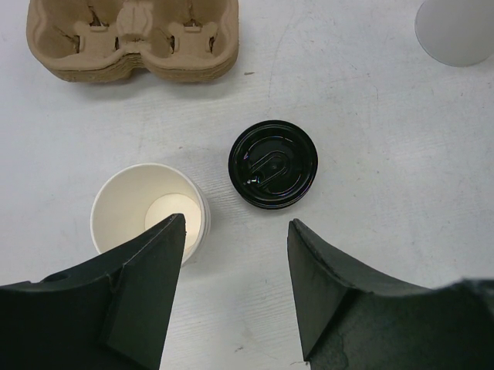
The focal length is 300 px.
<question>Can you estimate how far the black lid near 273,157 is from the lidless tan paper cup near 148,192, in inches? Digits only.</question>
<answer>5.1</answer>
<question>Does the black lid have a width larger than 1.7 inches? (Y/N)</question>
<answer>Y</answer>
<question>Find the distance between the black lid and the camera. In inches, please. Digits only.</question>
<answer>12.5</answer>
